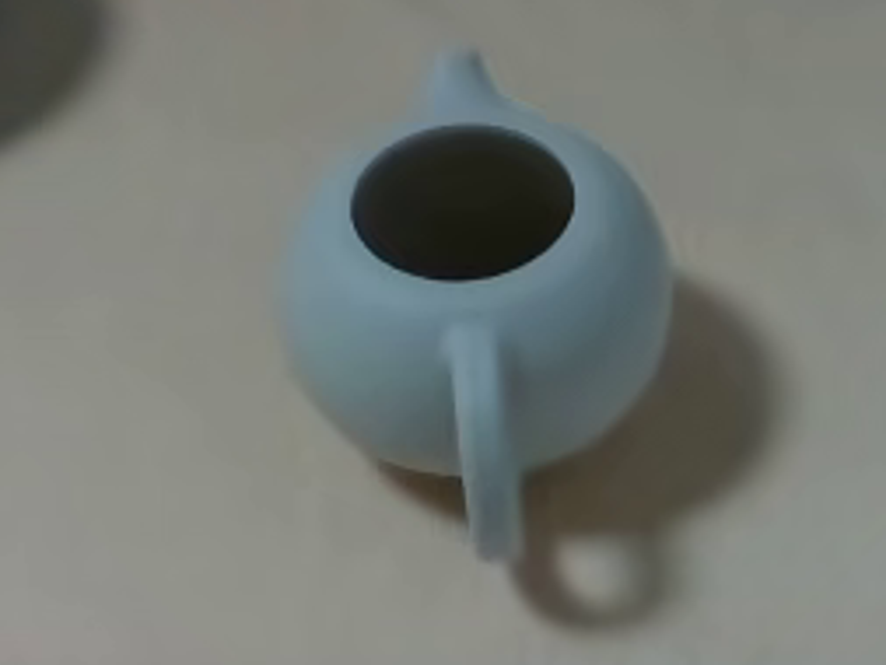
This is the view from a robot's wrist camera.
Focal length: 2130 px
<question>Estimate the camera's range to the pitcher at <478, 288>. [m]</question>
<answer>0.436 m or so.</answer>
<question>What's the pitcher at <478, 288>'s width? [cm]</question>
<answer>About 8.0 cm, judging by the image.</answer>
